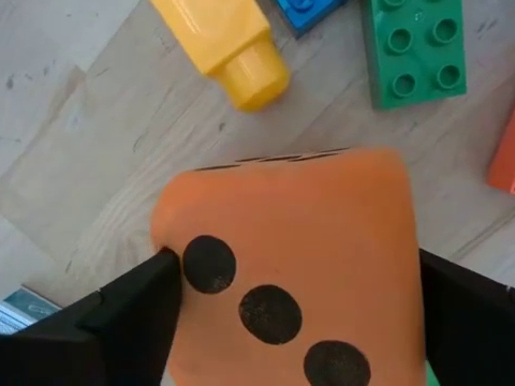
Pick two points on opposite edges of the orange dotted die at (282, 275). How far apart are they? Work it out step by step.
Actual size ≈ 5.8 cm
Edge pixels: (184, 283), (418, 264)
Size in the image = √((418 - 184)² + (283 - 264)²) = 235 px
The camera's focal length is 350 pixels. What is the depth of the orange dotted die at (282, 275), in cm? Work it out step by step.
Distance from the camera = focal length · actual size / size in the image = 350 · 5.8 / 235 = 8.6 cm
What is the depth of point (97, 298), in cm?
7.1
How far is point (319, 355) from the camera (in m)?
0.084
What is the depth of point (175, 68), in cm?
14.2
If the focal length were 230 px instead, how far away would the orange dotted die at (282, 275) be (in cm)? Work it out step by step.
Distance from the camera = focal length · actual size / size in the image = 230 · 5.8 / 235 = 5.7 cm
